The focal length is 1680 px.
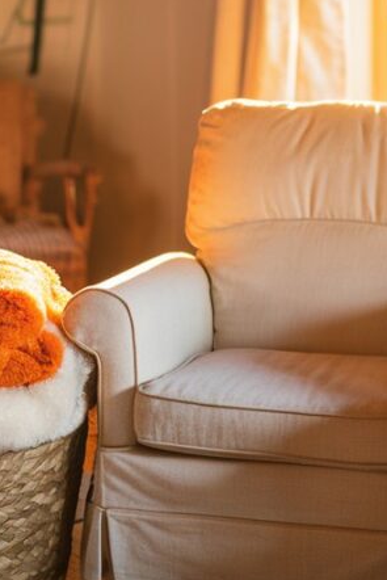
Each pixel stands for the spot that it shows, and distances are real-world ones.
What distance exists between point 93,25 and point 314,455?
3002mm

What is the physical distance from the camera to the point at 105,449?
130 inches

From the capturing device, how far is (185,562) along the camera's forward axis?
327 centimetres

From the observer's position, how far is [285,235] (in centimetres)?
363

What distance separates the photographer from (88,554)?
10.9 feet

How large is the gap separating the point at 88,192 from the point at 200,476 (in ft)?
6.96

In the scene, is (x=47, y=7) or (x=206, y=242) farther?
(x=47, y=7)

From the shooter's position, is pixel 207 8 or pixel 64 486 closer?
pixel 64 486

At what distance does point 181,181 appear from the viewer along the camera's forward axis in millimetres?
5411

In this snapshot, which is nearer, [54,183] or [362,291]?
[362,291]

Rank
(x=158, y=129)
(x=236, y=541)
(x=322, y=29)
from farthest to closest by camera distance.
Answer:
(x=158, y=129) > (x=322, y=29) > (x=236, y=541)

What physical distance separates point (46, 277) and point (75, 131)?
2.47 m

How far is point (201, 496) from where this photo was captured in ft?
10.6

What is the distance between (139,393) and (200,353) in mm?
310

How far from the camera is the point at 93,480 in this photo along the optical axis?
3347mm

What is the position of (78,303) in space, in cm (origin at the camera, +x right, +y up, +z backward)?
(-22, -3, -328)

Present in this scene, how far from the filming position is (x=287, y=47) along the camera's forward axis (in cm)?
451

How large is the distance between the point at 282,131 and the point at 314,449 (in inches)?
34.3

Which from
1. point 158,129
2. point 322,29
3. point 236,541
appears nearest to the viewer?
point 236,541

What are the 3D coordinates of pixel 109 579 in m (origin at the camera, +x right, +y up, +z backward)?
(-0.16, -0.57, -3.34)

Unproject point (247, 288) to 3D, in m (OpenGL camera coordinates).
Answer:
(0.12, 0.00, -3.61)

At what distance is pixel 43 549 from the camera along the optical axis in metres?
3.34

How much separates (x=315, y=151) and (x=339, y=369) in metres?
0.57
